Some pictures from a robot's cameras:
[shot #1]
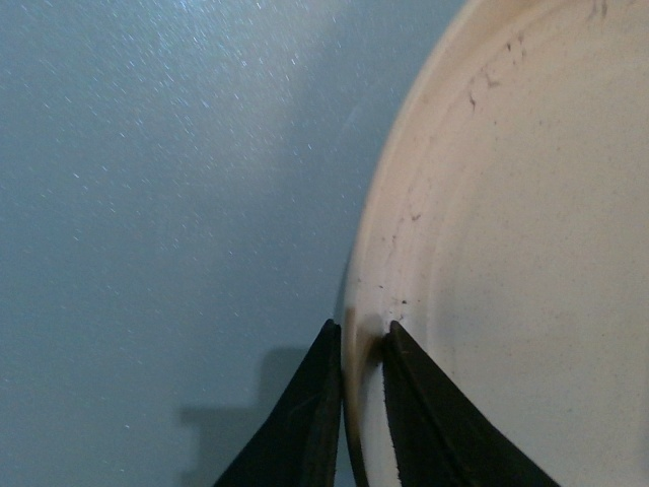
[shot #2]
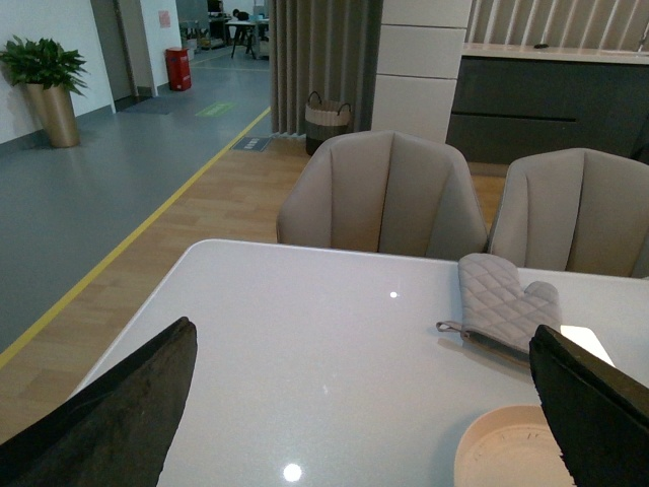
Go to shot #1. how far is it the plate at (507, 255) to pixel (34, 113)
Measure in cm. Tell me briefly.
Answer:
~13.5 cm
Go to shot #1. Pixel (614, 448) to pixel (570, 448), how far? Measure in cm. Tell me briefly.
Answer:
1.5 cm
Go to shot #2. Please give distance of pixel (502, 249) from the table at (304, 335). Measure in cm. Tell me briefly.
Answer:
Somewhere around 47.0 cm.
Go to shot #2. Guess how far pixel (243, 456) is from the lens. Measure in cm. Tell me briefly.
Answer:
Roughly 44.5 cm from the viewpoint.
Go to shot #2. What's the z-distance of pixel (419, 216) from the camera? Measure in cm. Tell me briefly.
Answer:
Estimated at 88.7 cm.
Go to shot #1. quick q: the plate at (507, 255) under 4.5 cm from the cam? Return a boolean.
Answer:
false
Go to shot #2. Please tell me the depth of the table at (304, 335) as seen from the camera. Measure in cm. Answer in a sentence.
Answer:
The camera is 61.9 cm from the table at (304, 335).
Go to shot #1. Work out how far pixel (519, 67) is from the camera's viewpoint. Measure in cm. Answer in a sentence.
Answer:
The camera is 10.9 cm from pixel (519, 67).
